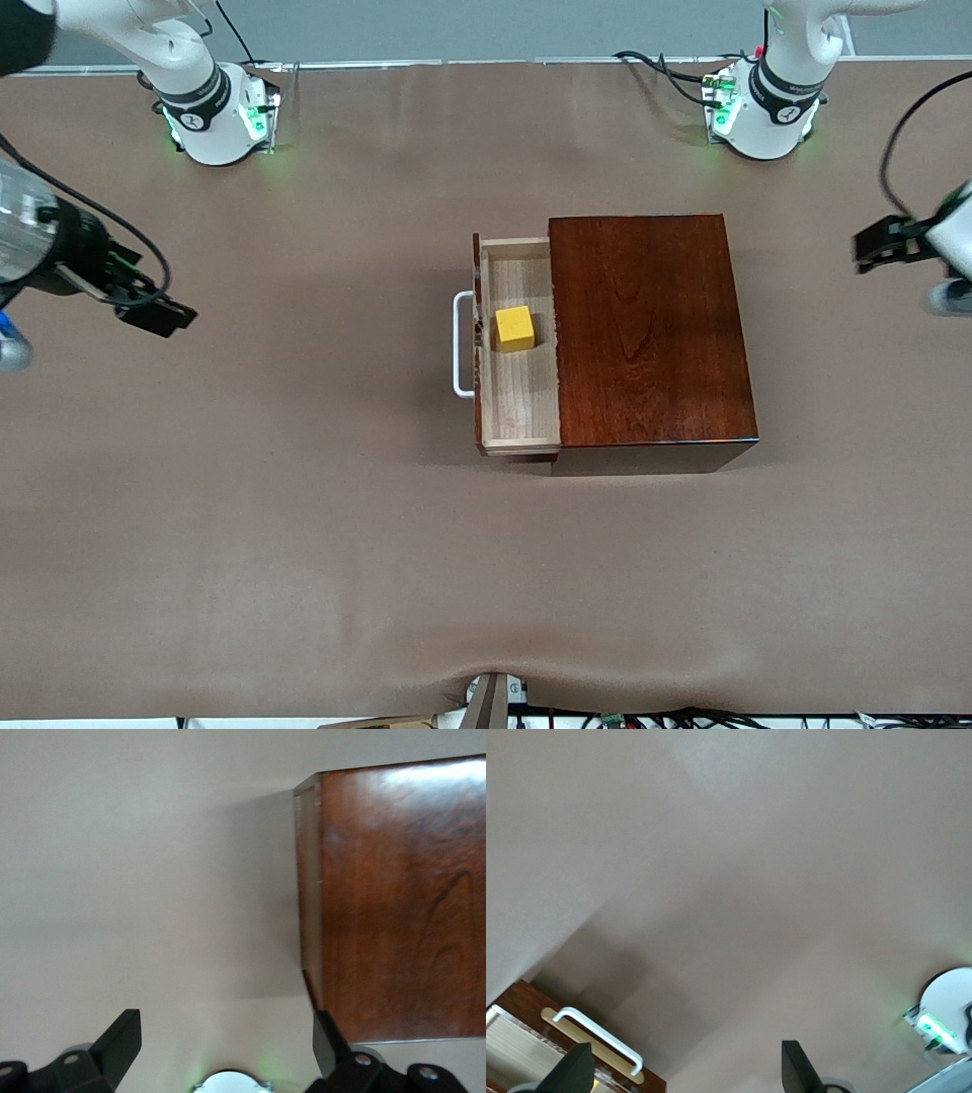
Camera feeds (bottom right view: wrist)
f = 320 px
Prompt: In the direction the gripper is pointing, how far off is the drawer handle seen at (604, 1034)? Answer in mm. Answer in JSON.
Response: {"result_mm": 339}

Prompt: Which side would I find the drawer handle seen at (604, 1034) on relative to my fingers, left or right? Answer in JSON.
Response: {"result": "left"}

